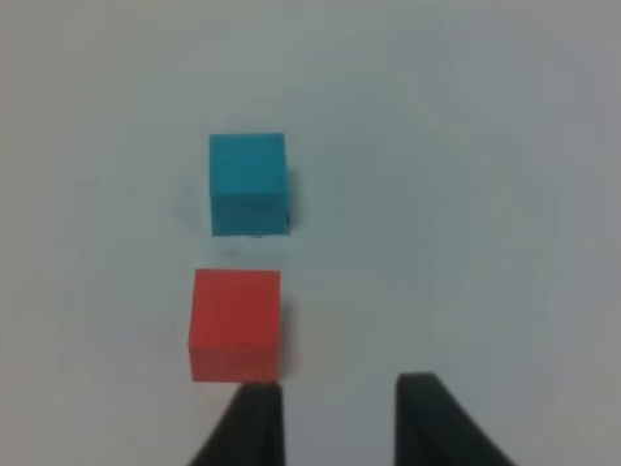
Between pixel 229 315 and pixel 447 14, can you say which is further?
pixel 447 14

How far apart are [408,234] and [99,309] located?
0.169 metres

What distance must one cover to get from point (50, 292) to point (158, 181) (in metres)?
0.088

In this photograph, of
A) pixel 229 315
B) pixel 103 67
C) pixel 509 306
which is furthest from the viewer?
pixel 103 67

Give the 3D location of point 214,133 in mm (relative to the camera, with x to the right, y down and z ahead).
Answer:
(-58, -60, 472)

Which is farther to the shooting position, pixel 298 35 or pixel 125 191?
pixel 298 35

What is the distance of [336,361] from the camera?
1.276ft

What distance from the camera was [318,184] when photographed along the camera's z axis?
0.456 metres

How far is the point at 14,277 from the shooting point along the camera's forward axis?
1.318 ft

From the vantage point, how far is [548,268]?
0.434 meters

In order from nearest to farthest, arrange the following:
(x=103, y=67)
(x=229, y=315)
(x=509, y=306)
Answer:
(x=229, y=315) → (x=509, y=306) → (x=103, y=67)

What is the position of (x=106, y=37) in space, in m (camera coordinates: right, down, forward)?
(-0.132, -0.127, 0.513)

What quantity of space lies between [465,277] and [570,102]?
0.165 meters

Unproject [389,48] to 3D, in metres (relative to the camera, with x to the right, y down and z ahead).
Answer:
(0.053, -0.124, 0.531)

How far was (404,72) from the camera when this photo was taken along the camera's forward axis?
0.518m

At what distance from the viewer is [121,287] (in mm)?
404

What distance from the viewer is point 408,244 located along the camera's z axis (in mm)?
435

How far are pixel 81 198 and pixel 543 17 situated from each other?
0.345 metres

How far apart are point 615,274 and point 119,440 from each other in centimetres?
27.2

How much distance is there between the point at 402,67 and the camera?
52.1 centimetres

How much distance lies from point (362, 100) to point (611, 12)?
212 mm

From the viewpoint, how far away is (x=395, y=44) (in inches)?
21.03

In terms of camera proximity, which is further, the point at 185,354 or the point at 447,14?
the point at 447,14
